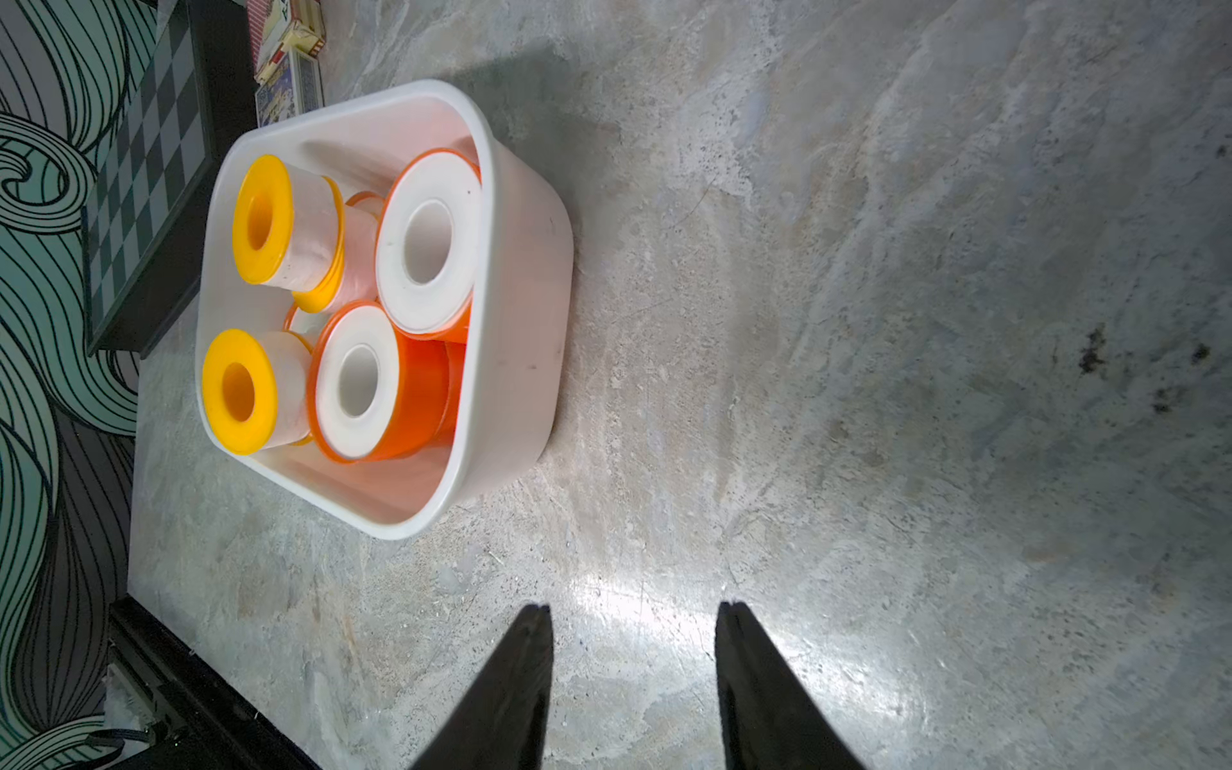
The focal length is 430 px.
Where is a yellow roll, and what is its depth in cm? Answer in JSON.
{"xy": [254, 373], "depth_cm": 21.8}
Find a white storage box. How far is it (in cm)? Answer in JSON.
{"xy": [357, 142], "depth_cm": 20.5}
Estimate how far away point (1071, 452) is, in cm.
11.8
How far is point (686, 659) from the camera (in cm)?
17.1
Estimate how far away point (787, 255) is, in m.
0.15
